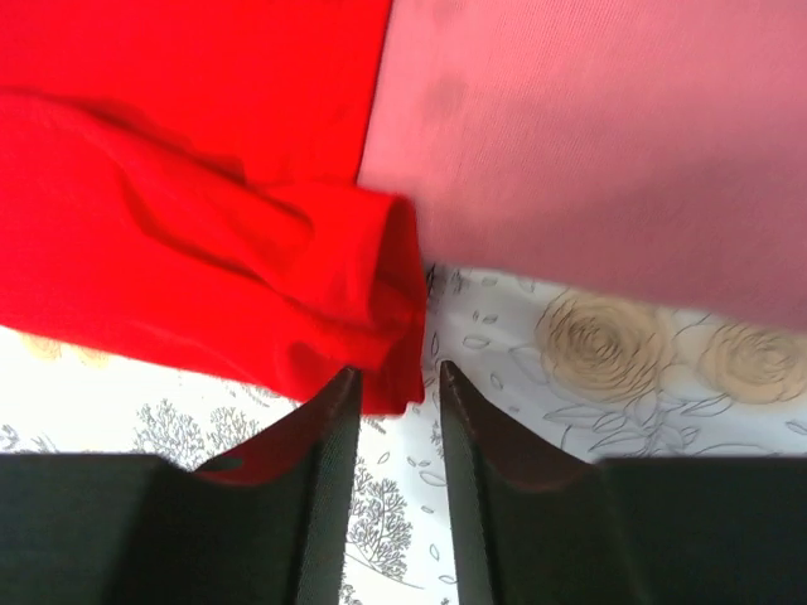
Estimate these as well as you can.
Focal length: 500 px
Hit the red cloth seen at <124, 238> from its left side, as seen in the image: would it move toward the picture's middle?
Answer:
yes
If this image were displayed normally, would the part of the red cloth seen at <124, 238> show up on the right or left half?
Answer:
left
